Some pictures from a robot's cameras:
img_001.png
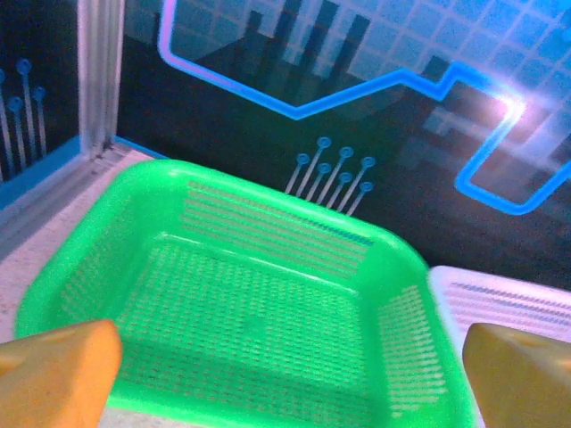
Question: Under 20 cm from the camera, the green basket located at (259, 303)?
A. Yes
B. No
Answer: B. No

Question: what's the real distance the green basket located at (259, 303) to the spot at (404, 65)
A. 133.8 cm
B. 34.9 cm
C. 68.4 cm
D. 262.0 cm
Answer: B. 34.9 cm

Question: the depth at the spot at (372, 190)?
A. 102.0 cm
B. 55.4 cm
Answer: B. 55.4 cm

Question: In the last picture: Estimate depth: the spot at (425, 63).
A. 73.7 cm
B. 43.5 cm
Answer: B. 43.5 cm

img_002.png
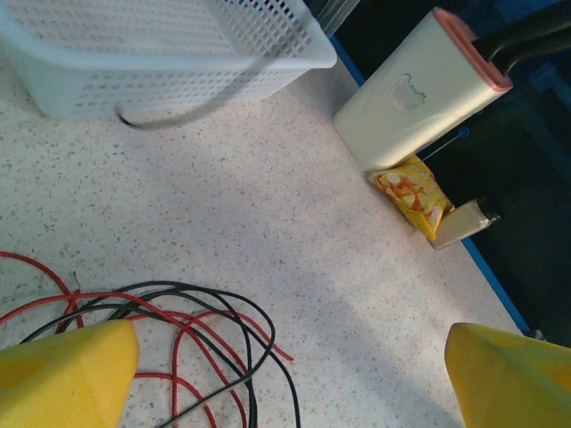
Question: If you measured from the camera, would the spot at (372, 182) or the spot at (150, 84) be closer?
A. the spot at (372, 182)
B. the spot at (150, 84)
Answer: B. the spot at (150, 84)

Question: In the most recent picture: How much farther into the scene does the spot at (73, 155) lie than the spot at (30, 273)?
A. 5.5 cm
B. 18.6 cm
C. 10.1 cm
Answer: A. 5.5 cm

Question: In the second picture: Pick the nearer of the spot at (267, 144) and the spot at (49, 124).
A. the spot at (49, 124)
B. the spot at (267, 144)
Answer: A. the spot at (49, 124)

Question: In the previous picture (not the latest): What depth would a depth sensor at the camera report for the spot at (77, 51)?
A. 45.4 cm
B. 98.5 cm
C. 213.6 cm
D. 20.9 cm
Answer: A. 45.4 cm

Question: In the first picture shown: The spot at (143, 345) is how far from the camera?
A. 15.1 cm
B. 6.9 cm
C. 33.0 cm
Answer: C. 33.0 cm

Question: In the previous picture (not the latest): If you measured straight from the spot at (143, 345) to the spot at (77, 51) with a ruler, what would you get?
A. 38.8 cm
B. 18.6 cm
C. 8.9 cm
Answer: A. 38.8 cm

